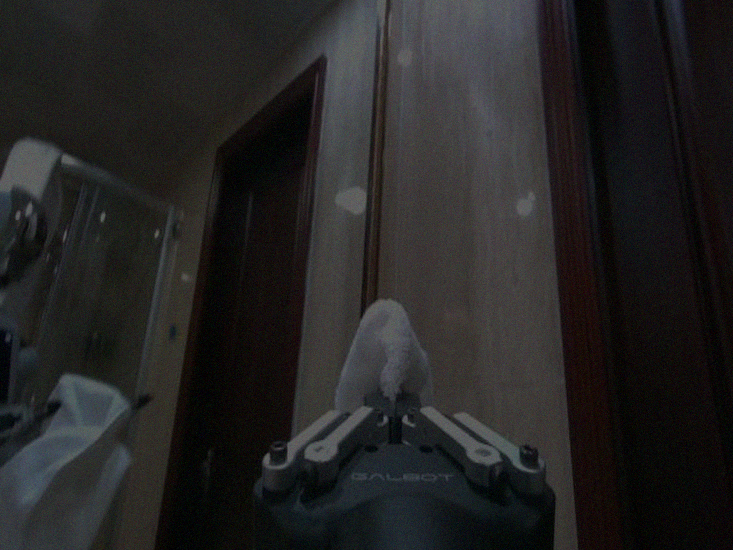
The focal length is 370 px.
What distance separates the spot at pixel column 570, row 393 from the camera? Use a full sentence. The scene depth at the spot at pixel column 570, row 393 is 23.5 inches.
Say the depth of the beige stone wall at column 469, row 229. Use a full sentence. The beige stone wall at column 469, row 229 lies at roughly 31.7 inches from the camera.
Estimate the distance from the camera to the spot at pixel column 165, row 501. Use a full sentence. From the lens, the spot at pixel column 165, row 501 is about 53.8 inches away.
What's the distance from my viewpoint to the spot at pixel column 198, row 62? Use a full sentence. Relative to the camera, the spot at pixel column 198, row 62 sits at a depth of 62.4 inches.
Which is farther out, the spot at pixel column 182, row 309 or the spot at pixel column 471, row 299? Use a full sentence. Of the spot at pixel column 182, row 309 and the spot at pixel column 471, row 299, the one sitting further away is the spot at pixel column 182, row 309.
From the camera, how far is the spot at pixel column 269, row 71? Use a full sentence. From the viewpoint of this photo, the spot at pixel column 269, row 71 is 61.2 inches away.
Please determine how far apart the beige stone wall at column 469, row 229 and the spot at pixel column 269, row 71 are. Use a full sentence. Between the beige stone wall at column 469, row 229 and the spot at pixel column 269, row 71, the distance is 44.8 inches.
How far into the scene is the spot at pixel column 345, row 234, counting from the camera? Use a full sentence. The spot at pixel column 345, row 234 has a depth from the camera of 39.7 inches.
